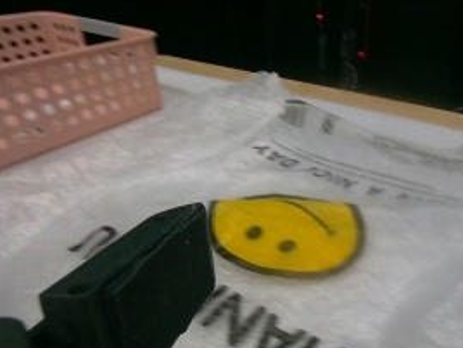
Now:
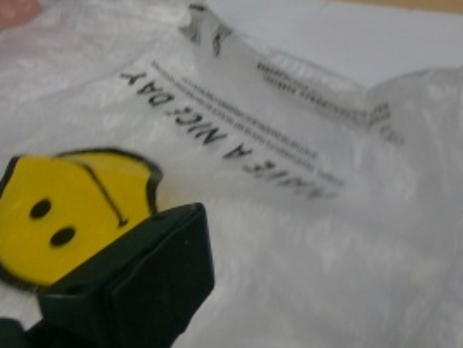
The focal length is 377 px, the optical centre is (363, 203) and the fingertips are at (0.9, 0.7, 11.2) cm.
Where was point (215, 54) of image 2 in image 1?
[326, 132]
